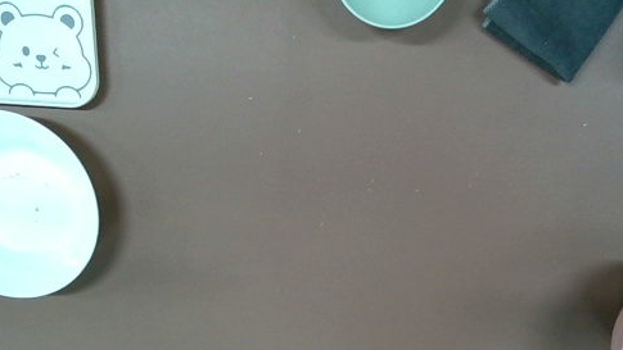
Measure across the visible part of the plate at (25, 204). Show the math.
Real span ≈ 21.9 cm
Edges: (25, 117), (25, 296)
Apparent span = 296 - 117 = 179 px
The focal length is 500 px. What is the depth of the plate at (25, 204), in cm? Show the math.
Depth = focal length * real span / apparent span = 500 * 21.9 / 179 = 61.2 cm
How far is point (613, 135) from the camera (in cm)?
54.4
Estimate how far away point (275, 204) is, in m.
0.589
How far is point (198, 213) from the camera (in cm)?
59.9
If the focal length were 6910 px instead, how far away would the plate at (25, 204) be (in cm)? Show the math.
Depth = focal length * real span / apparent span = 6910 * 21.9 / 179 = 845.4 cm
